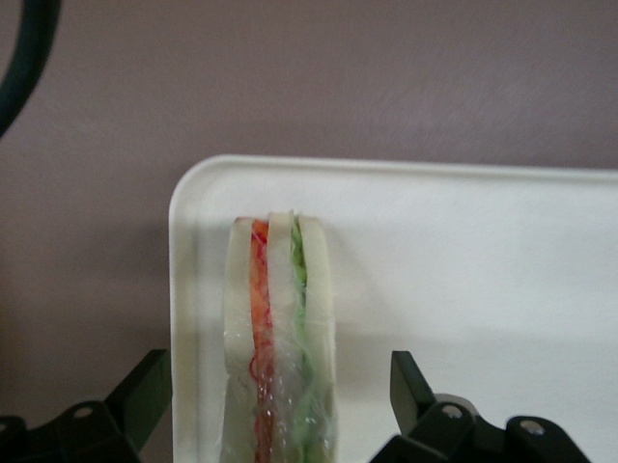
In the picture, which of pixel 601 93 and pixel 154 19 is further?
pixel 154 19

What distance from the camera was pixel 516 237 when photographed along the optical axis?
193mm

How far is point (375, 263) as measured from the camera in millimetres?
204

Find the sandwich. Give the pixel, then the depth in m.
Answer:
(278, 338), 0.161 m

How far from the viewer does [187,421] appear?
0.231 m

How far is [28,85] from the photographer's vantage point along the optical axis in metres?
0.215

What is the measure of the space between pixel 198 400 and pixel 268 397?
0.324ft

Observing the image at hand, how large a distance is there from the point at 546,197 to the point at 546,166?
0.61 inches

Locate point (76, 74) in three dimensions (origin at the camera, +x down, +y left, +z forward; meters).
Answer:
(-0.092, 0.133, 0.211)

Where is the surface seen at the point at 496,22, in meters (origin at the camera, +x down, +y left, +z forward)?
(-0.104, -0.090, 0.181)

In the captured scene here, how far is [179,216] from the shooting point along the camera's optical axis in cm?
20.6

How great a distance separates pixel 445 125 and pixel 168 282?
0.584 feet

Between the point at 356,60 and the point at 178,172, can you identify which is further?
the point at 178,172

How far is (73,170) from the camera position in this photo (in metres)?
0.220

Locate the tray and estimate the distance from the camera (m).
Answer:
(463, 271), 0.199 m

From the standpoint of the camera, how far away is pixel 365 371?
213 mm

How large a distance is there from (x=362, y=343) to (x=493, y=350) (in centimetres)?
7.1

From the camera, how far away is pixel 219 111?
204mm
